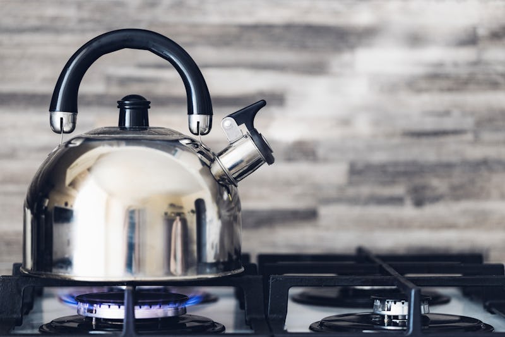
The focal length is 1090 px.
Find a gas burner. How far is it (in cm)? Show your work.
Position in the image: (144, 312)
Edge pixels: (40, 327), (221, 324)
Apparent size = sqrt((221 - 40)^2 + (327 - 324)^2) = 181 px
Real size: about 16.8 cm
Distance = focal length * real size / apparent size = 1090 * 16.8 / 181 = 101.2 cm
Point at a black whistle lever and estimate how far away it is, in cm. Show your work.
Position in the image: (249, 124)
Edge pixels: (237, 111), (272, 163)
Apparent size = sqrt((272 - 237)^2 + (163 - 111)^2) = 63 px
Real size: about 6.0 cm
Distance = focal length * real size / apparent size = 1090 * 6.0 / 63 = 103.8 cm
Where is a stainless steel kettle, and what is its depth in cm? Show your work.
Position in the image: (139, 183)
Edge pixels: (53, 275), (260, 101)
Apparent size = sqrt((260 - 53)^2 + (275 - 101)^2) = 270 px
Real size: about 24.9 cm
Distance = focal length * real size / apparent size = 1090 * 24.9 / 270 = 100.5 cm
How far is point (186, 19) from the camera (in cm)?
130.2
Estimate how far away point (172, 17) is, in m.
1.301
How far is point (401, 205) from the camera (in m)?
1.322
